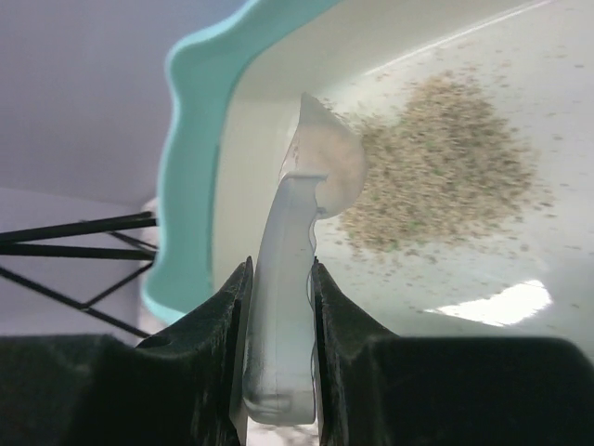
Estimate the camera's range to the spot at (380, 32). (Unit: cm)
34.2 cm
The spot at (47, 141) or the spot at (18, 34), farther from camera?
the spot at (47, 141)
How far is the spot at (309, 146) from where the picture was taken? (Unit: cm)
19.0 cm
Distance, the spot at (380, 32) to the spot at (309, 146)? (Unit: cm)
22.0 cm
